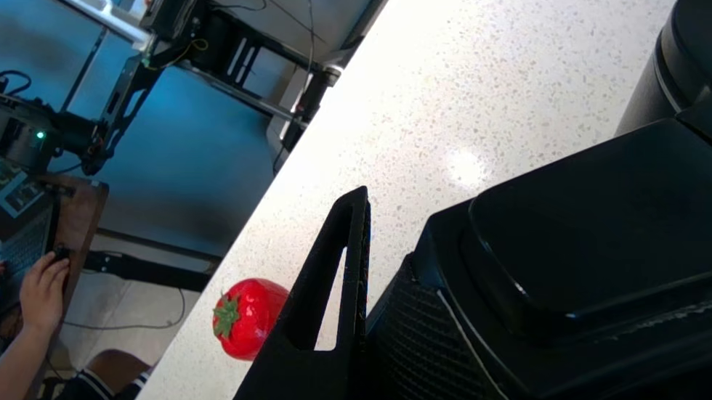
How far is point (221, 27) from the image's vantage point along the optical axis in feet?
3.844

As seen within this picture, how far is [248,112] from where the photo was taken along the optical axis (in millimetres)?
1797

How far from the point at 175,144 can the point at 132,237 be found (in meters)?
0.394

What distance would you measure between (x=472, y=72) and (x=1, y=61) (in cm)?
138.0

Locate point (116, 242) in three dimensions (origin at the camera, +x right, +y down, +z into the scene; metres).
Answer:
(-0.858, 0.154, 1.750)

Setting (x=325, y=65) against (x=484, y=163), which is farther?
(x=325, y=65)

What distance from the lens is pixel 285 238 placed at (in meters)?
0.518

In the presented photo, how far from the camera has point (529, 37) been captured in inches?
15.68

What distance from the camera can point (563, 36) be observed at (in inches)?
14.87

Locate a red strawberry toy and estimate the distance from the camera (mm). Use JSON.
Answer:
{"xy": [248, 319], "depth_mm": 423}

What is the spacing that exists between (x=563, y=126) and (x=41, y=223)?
4.224 feet

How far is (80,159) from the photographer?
3.771 ft

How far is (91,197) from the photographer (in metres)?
1.101

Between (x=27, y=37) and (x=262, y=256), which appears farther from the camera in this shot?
(x=27, y=37)

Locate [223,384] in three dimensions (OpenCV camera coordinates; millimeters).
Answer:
(-144, 201, 511)

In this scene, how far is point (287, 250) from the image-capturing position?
1.671 feet

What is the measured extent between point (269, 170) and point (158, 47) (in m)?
0.922

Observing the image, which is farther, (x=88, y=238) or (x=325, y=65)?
(x=325, y=65)
